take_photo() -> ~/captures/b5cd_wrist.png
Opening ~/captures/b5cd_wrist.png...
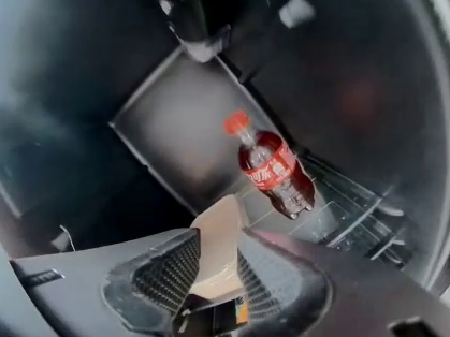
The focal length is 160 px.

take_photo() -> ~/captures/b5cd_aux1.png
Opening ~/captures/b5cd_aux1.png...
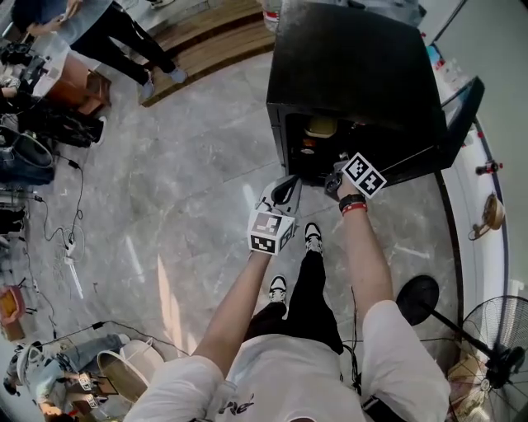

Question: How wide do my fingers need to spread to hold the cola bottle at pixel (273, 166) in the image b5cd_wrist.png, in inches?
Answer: 2.4in

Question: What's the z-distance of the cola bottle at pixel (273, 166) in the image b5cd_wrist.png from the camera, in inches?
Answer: 7.0in

